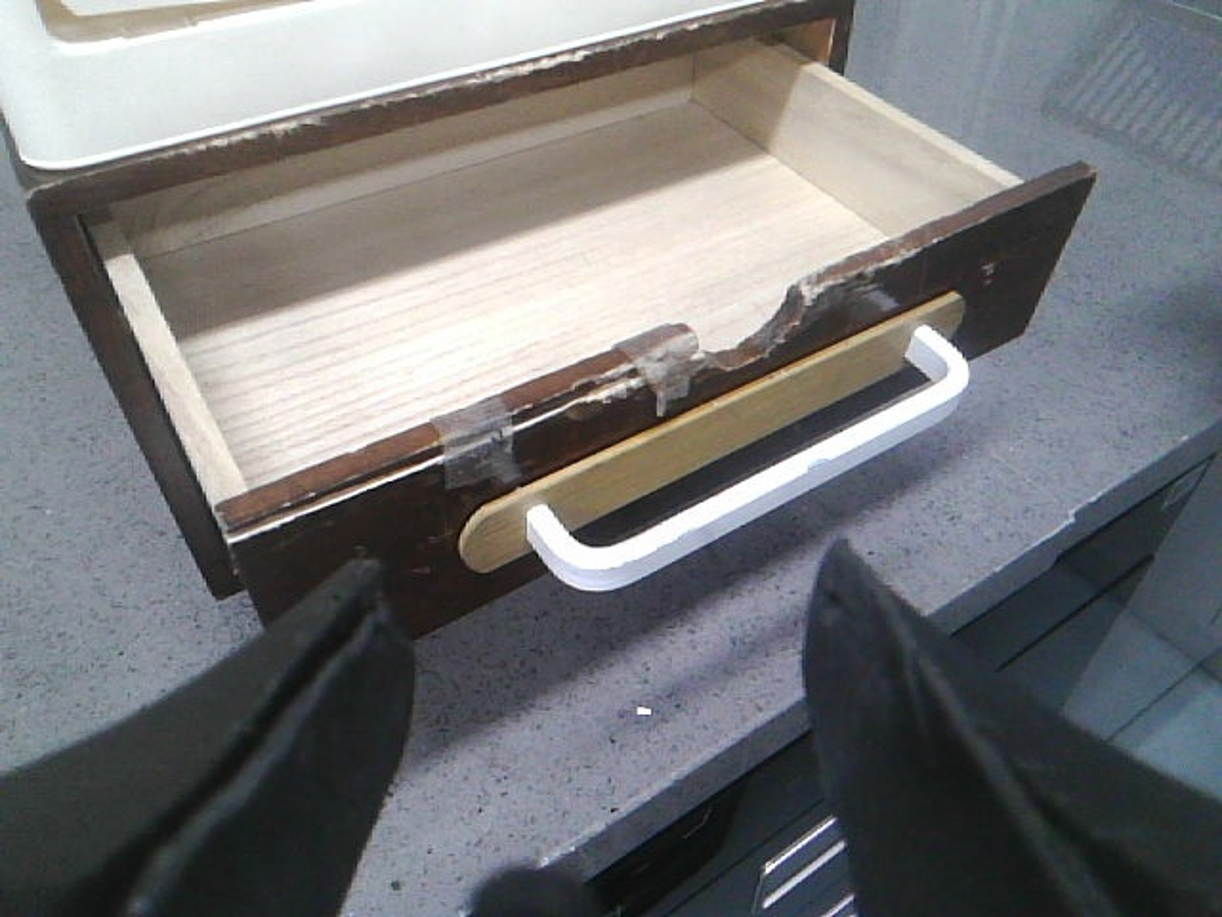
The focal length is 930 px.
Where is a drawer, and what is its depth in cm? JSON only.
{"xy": [392, 329], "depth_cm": 37.7}
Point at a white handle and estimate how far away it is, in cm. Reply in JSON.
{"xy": [592, 568], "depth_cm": 25.5}
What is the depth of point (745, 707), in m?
0.388
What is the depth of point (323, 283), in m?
0.399
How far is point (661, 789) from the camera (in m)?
0.366
